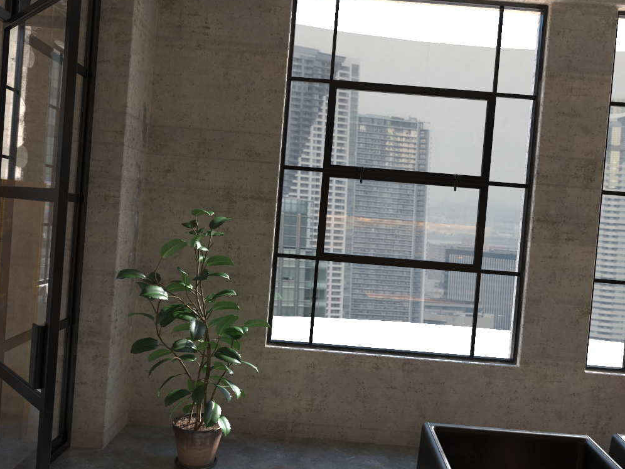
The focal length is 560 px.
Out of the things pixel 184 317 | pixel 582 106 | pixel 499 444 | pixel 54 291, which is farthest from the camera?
pixel 582 106

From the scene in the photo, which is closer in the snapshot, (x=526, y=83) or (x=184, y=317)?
(x=184, y=317)

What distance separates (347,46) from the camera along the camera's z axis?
3.92m

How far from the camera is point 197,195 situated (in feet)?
12.7

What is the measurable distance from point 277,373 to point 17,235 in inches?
83.6

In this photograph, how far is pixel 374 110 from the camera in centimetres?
393

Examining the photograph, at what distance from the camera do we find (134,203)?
12.2 ft

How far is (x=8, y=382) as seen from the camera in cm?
227

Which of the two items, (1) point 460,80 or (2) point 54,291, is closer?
(2) point 54,291

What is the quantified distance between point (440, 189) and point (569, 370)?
61.0 inches

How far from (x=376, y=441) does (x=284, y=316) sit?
109 cm

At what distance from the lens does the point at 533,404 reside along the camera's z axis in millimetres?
3901

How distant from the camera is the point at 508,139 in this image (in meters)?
3.92

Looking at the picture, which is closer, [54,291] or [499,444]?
[54,291]

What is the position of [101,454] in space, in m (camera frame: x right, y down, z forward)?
(-1.29, 1.35, 3.41)

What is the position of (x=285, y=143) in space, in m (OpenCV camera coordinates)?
(-0.19, -0.64, 3.91)

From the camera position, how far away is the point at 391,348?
397 cm

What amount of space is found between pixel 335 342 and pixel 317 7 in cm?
237

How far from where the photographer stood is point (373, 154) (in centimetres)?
393

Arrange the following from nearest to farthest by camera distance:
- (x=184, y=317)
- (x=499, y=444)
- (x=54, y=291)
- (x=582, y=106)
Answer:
(x=54, y=291) < (x=499, y=444) < (x=184, y=317) < (x=582, y=106)

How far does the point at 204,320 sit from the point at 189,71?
1731 mm

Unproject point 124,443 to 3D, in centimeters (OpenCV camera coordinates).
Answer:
(-121, 135, 360)

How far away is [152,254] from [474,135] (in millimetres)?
2412
